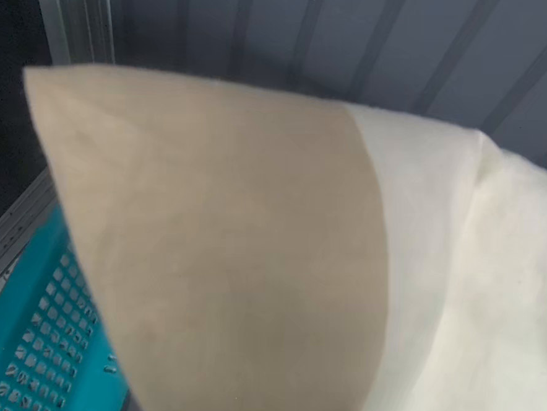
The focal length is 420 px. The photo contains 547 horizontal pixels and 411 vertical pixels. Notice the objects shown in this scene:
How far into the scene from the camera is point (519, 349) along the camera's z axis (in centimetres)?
12.9

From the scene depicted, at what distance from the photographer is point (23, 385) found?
0.252 meters

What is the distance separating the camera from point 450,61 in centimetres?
34.0

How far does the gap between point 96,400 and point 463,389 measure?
0.289 meters

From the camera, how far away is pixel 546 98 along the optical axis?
1.084 feet

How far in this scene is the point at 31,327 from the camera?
0.830ft

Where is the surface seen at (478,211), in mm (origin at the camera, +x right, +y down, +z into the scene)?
(66, 2, 137)

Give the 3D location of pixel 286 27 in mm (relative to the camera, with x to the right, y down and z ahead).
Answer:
(10, -141, 373)

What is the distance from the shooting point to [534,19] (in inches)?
11.89

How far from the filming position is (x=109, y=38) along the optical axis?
44.6 cm

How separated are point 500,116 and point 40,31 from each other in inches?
16.41

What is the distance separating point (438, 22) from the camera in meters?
0.326

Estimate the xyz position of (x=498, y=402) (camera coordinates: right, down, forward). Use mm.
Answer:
(69, 57, 125)

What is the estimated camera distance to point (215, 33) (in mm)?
402
